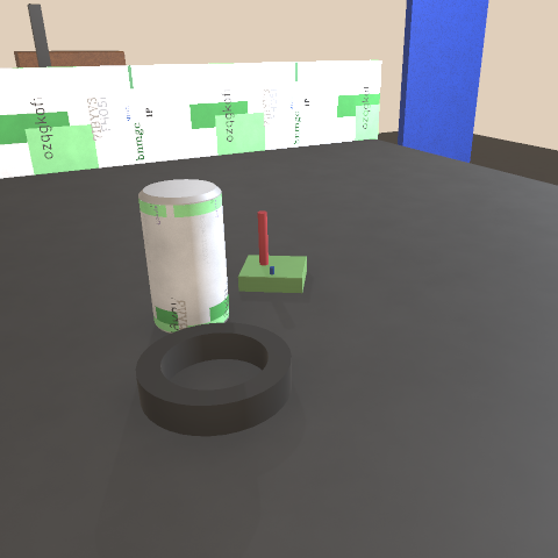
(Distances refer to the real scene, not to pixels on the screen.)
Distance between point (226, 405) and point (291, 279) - 22 cm
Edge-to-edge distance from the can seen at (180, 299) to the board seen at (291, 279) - 4 cm
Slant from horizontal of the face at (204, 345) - 90 degrees
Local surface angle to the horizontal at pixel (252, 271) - 1 degree
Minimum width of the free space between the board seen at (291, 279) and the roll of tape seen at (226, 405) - 11 cm
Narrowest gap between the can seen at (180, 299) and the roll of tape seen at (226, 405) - 2 cm
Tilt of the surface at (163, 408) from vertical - 0 degrees
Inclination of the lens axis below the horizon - 24 degrees
